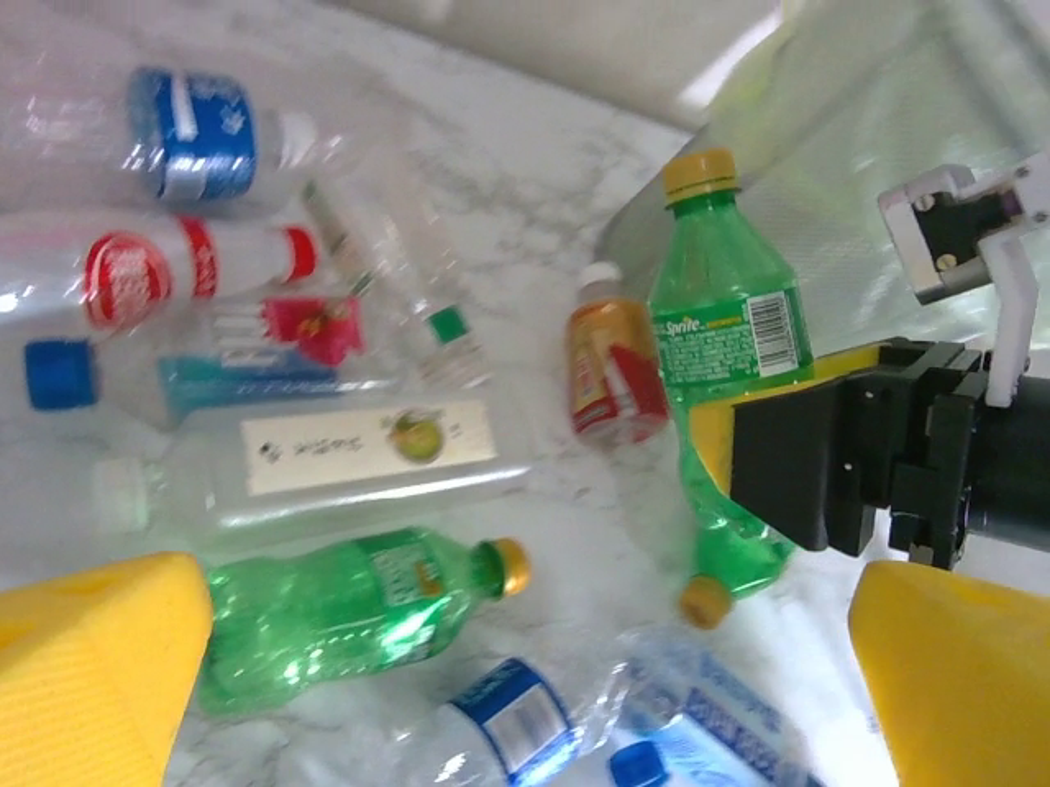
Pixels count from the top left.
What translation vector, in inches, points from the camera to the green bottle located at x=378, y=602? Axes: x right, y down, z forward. (-2.4, 3.6, 10.8)
